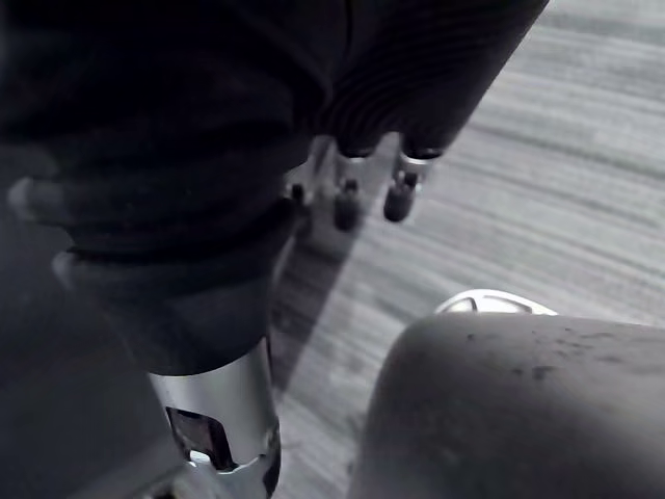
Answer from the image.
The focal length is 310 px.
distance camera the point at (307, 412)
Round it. 64cm
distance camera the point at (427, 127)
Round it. 10cm
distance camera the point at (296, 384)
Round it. 65cm
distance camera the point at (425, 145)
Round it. 11cm
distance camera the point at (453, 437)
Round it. 6cm
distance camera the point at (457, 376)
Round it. 7cm
